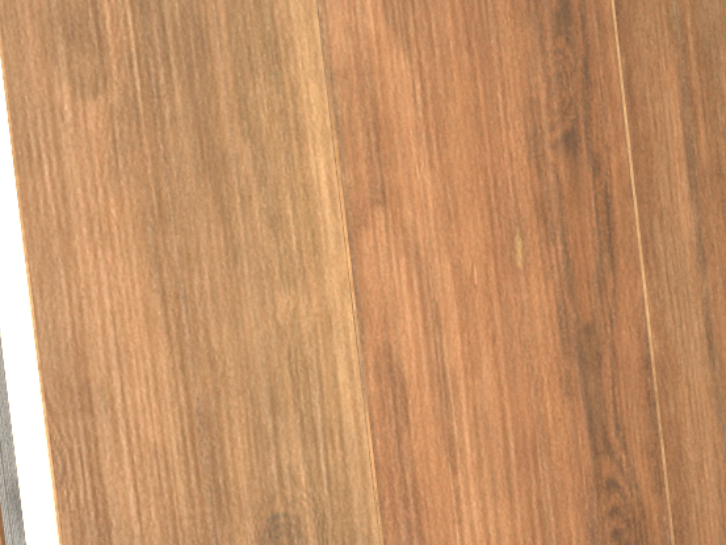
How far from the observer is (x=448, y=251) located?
116cm

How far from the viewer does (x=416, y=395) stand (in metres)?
1.15

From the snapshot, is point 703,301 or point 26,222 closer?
point 26,222

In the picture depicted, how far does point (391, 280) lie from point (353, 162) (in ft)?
0.40

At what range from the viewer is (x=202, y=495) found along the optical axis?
112 cm

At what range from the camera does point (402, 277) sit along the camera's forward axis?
1149 mm

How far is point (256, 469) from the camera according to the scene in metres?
1.12

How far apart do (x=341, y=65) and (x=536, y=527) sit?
498 mm

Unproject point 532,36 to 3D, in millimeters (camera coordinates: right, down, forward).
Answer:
(171, -238, 1179)

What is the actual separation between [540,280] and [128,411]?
423 millimetres

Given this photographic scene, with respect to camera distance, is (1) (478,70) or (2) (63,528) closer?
(2) (63,528)

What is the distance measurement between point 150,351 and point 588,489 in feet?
1.50

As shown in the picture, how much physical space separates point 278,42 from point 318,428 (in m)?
0.38

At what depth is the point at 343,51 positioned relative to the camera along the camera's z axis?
115cm

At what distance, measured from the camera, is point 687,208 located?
1191 mm

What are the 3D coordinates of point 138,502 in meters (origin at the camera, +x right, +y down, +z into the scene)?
(-0.21, 0.22, 1.11)

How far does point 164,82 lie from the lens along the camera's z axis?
113 centimetres

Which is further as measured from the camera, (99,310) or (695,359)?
(695,359)

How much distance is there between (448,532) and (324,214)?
34 cm

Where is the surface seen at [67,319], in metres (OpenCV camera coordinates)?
(-0.28, 0.04, 1.11)

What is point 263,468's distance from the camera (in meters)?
1.12
